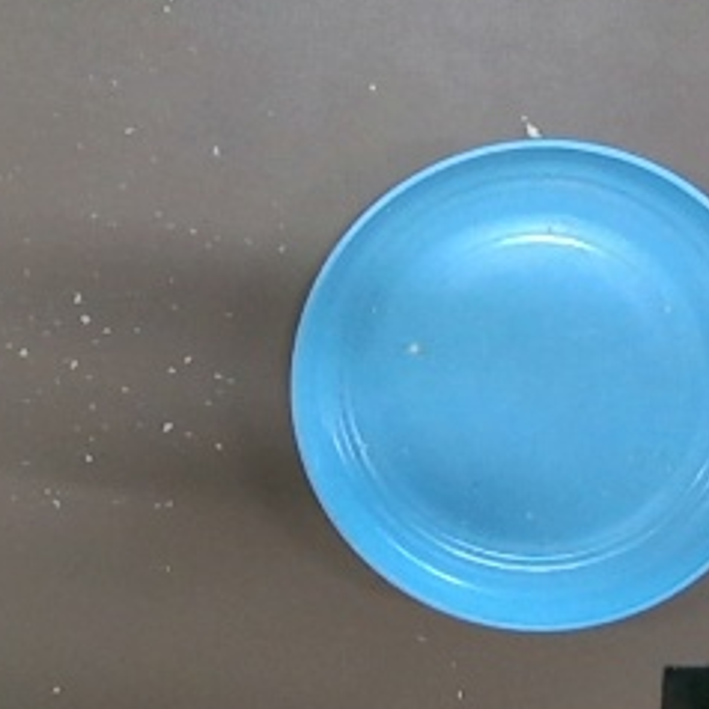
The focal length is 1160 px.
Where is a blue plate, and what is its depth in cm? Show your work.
Position in the image: (549, 376)
Edges: (543, 141), (543, 630)
Apparent size = 630 - 141 = 489 px
True size ≈ 19.8 cm
Distance = focal length * true size / apparent size = 1160 * 19.8 / 489 = 47.0 cm
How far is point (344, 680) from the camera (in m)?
0.500
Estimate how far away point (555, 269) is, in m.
0.469
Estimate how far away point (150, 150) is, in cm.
47.3
